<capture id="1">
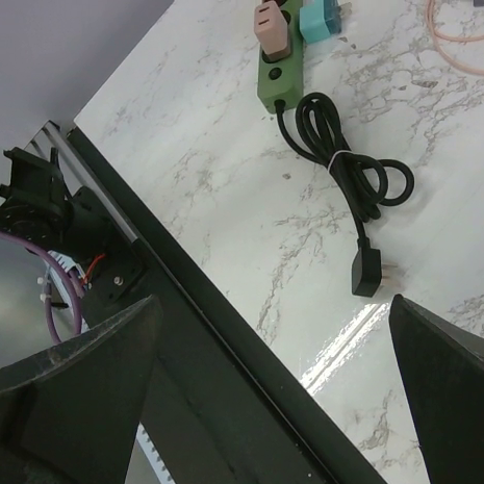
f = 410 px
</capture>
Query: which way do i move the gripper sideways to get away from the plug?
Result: left
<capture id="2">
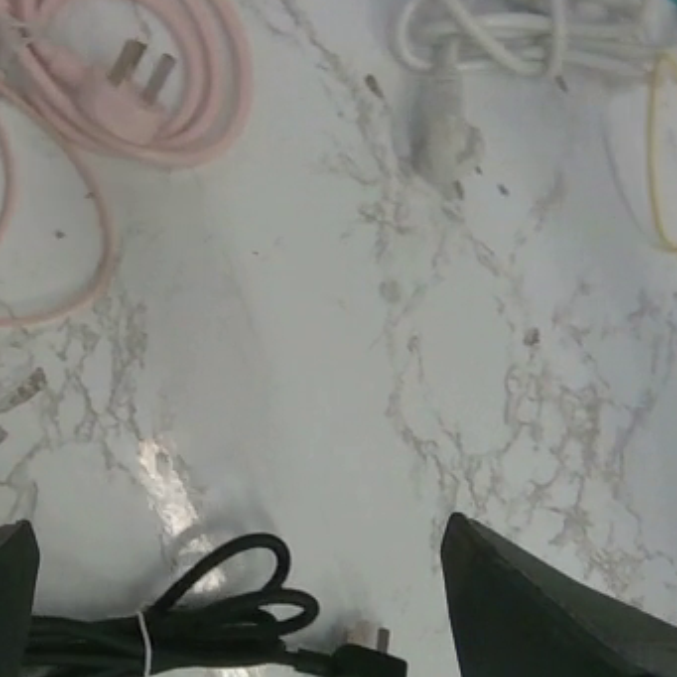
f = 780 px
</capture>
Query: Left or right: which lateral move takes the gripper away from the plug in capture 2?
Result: right
